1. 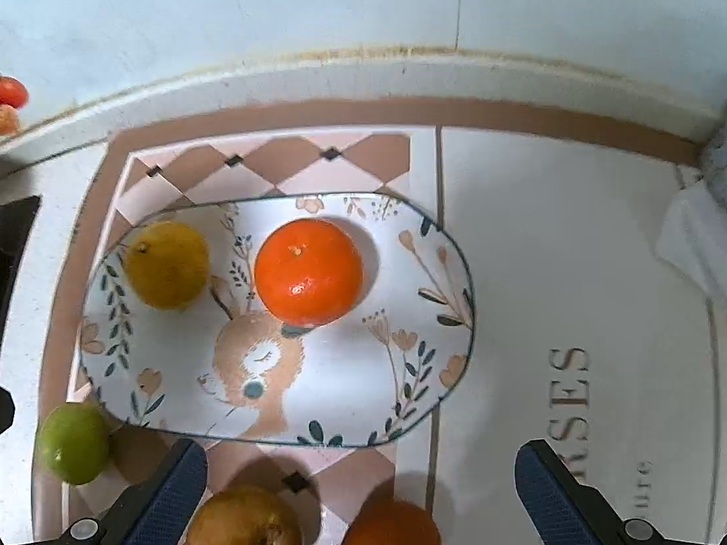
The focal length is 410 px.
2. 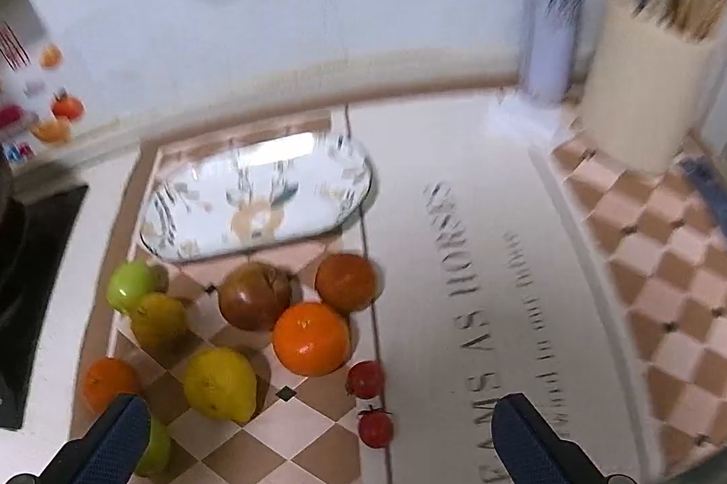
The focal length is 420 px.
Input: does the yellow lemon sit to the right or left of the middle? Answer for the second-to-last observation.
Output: left
